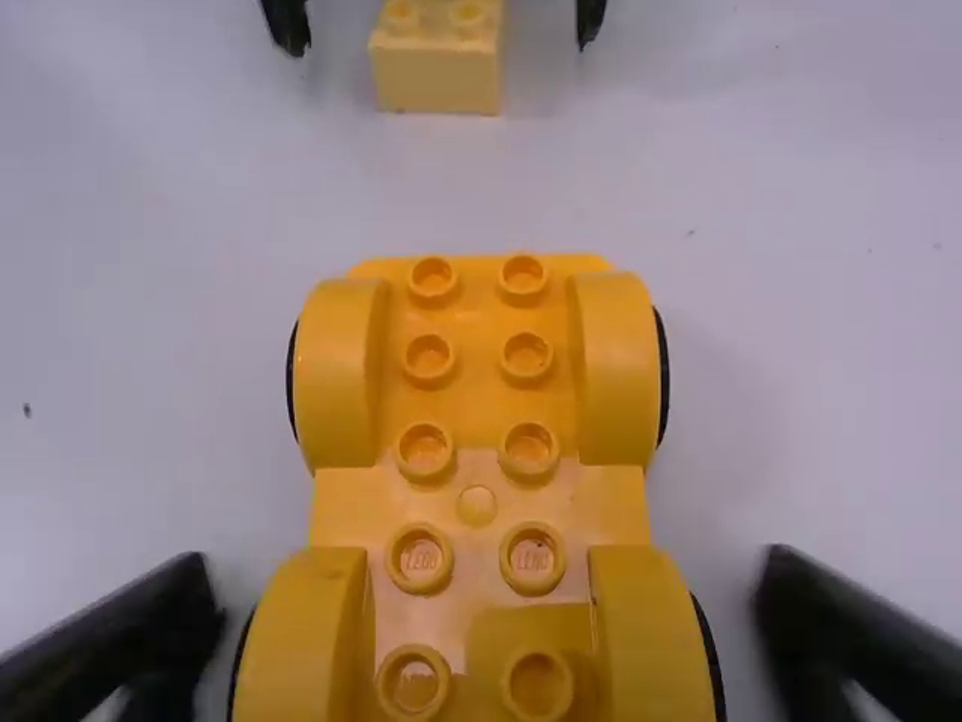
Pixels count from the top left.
Looking down the gripper's axis, how far ahead of the tips is the block located at (432, 48) (centimeters)? No need to be exact. 9 centimeters
Wrist camera view: which way, up or down, to aim the gripper at the block located at (432, 48)? up
